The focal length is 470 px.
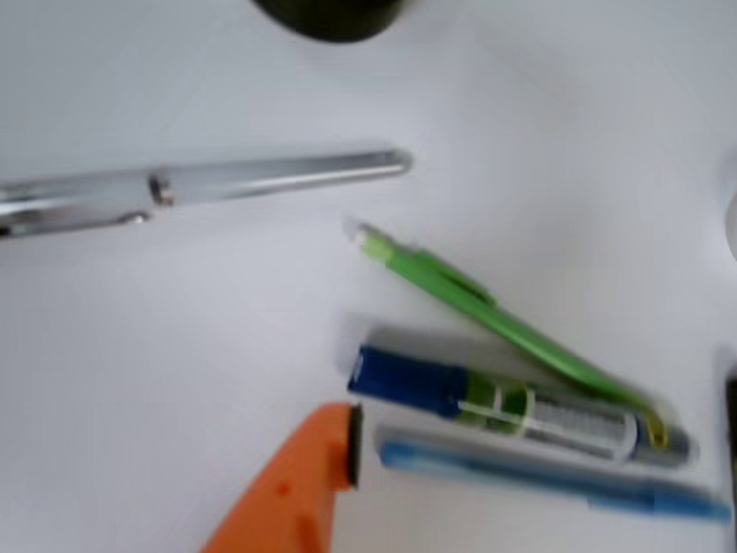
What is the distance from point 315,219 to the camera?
162mm

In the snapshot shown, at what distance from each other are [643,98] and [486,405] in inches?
6.04

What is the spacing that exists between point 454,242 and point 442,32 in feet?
0.269

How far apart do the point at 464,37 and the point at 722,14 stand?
0.140m

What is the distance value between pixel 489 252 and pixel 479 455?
73 millimetres

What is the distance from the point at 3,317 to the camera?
13.9 centimetres

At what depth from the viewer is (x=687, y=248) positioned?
7.71 inches

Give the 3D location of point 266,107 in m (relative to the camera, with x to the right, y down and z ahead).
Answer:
(-0.034, -0.057, 0.166)

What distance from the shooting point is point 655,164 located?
7.80 inches

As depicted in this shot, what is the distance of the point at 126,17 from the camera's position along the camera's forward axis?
0.159 meters

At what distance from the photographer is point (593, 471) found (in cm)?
16.9

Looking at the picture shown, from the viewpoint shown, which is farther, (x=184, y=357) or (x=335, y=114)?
(x=335, y=114)

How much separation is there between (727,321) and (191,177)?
218 millimetres

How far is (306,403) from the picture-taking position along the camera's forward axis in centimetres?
15.0

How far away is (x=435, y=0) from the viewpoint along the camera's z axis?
0.188 meters

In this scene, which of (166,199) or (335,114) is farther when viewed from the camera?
(335,114)

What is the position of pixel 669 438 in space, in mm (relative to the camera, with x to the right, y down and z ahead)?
(105, 57, 158)

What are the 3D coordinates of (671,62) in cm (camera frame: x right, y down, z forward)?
(13.5, -9.6, 20.9)

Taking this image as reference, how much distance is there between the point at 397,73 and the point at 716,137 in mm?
149

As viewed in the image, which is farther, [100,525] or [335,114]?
[335,114]

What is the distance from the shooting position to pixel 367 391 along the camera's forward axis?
14.4 centimetres
